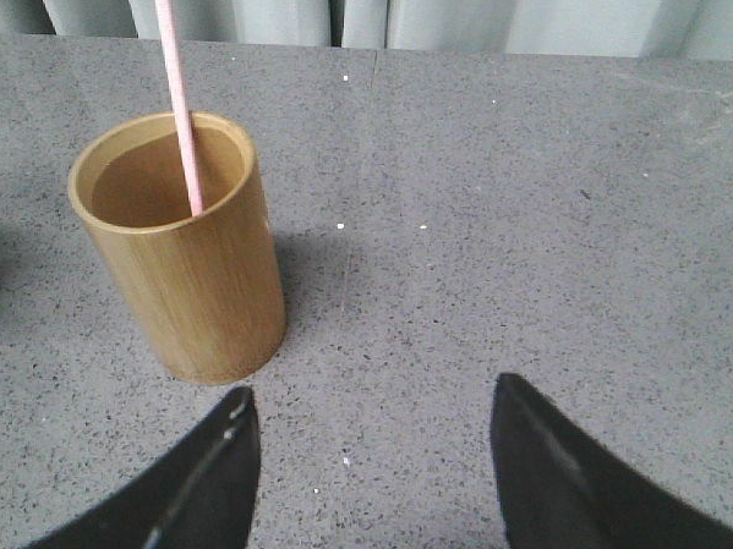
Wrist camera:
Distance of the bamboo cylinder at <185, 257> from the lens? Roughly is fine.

25 cm

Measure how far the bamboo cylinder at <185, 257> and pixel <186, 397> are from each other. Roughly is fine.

11 cm

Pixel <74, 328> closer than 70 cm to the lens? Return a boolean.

True

